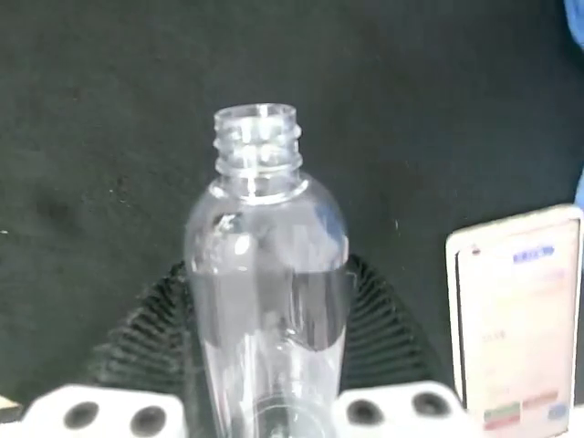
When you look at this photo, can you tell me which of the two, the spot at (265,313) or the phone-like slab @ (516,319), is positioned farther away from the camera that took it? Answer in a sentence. Between the spot at (265,313) and the phone-like slab @ (516,319), the more distant from the lens is the phone-like slab @ (516,319).
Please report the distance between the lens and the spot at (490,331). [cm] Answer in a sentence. The distance between the lens and the spot at (490,331) is 23.3 cm.
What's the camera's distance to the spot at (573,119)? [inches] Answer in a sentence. The distance between the lens and the spot at (573,119) is 8.1 in.
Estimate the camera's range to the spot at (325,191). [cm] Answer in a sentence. The camera is separated from the spot at (325,191) by 19.9 cm.
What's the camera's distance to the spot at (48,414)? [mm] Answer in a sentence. The spot at (48,414) appears at a camera distance of 75 mm.
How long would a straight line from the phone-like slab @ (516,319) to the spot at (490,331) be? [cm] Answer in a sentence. The segment joining the phone-like slab @ (516,319) and the spot at (490,331) has a length of 1.6 cm.
